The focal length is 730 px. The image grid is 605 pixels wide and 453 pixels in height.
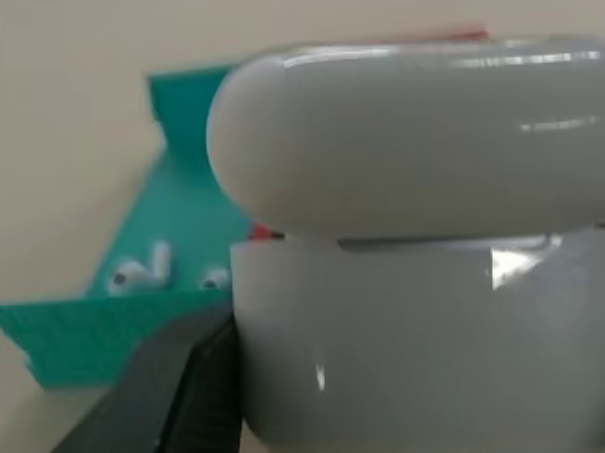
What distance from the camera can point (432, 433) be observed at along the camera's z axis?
8.1cm

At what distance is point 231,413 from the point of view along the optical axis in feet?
0.288

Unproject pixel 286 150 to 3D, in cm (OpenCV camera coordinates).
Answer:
(-0.2, -0.8, 8.0)

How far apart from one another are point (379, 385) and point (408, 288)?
0.012 metres

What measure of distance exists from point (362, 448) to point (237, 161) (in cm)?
3.6

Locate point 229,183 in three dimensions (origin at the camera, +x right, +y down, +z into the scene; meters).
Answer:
(-0.008, -0.005, 0.085)

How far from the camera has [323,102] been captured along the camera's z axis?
0.080 m

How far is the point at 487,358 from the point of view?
81 mm

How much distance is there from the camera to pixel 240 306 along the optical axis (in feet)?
0.301

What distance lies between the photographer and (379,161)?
3.09 inches

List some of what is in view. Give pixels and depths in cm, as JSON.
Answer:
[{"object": "white case", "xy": [436, 258], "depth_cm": 8.3}]

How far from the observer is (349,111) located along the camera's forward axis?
3.12 inches

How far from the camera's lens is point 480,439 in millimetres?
80
